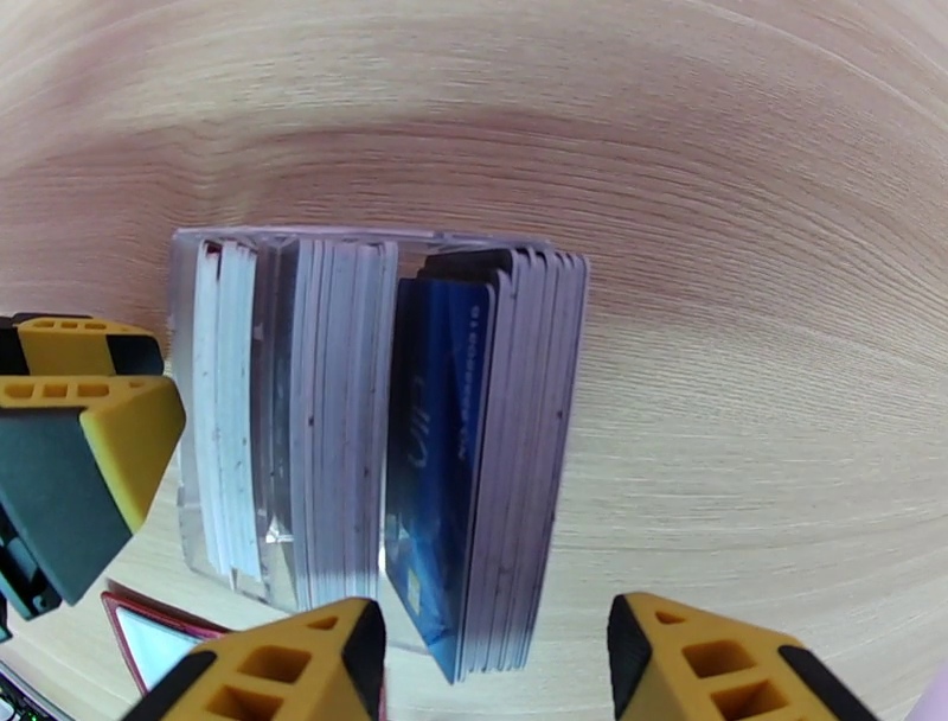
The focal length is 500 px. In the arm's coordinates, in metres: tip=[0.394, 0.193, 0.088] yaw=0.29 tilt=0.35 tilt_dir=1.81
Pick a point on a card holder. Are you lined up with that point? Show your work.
Card holder: pixel (341, 427)
Going straight down, the gripper lands at: (501, 620)
Error right in the picture ≈ -0.032 m
Error up in the picture ≈ 0.037 m
Picture right, in the arm's axes = (cos(yaw), sin(yaw)) = (cos(0.29), sin(0.29)) = (0.958, 0.286)
Picture up, in the arm's axes = (-sin(yaw), cos(yaw)) = (-0.286, 0.958)
Move = error right × picture right + error up × picture up = -0.032 × (0.958, 0.286) + 0.037 × (-0.286, 0.958) = (-0.041, 0.026) m
Goal = tip + move = (0.394, 0.193) + (-0.041, 0.026) = (0.353, 0.219) m
Distance to move = √((-0.041)² + 0.026²) = 0.049 m
Lined up (within 0.02 m)? 0.049 ≥ 0.02, so no
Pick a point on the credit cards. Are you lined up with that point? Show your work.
Credit cards: pixel (433, 476)
Going straight down, the gripper lands at: (501, 620)
Error right in the picture ≈ -0.014 m
Error up in the picture ≈ 0.027 m
Picture right, in the arm's axes = (cos(yaw), sin(yaw)) = (cos(0.29), sin(0.29)) = (0.958, 0.286)
Picture up, in the arm's axes = (-sin(yaw), cos(yaw)) = (-0.286, 0.958)
Move = error right × picture right + error up × picture up = -0.014 × (0.958, 0.286) + 0.027 × (-0.286, 0.958) = (-0.021, 0.022) m
Goal = tip + move = (0.394, 0.193) + (-0.021, 0.022) = (0.373, 0.215) m
Distance to move = √((-0.021)² + 0.022²) = 0.030 m
Lined up (within 0.02 m)? 0.030 ≥ 0.02, so no
